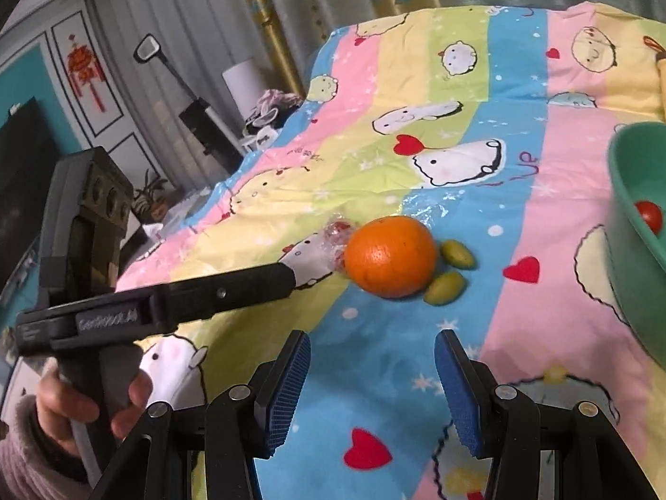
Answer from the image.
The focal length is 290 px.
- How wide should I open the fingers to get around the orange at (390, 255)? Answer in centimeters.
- About 6.4 cm
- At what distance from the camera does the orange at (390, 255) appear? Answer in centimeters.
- About 18.7 cm
